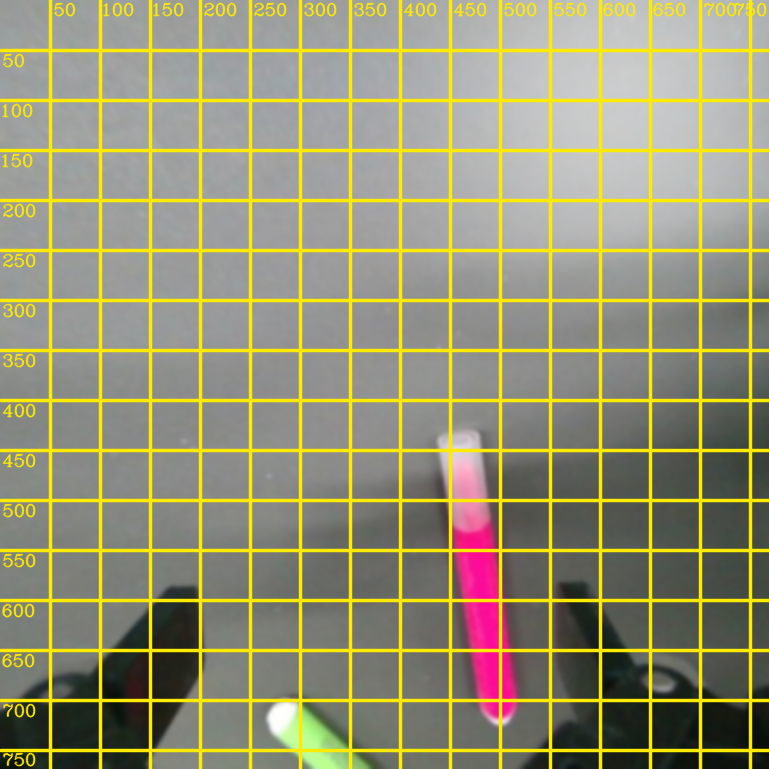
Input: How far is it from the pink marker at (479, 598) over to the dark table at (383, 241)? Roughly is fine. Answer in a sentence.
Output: My estimate is 14cm.
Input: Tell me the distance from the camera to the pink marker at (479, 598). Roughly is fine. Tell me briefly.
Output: Approximately 25cm.
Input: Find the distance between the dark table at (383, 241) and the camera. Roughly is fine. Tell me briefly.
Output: 21cm from the camera.
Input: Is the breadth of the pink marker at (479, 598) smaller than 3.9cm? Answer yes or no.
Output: yes
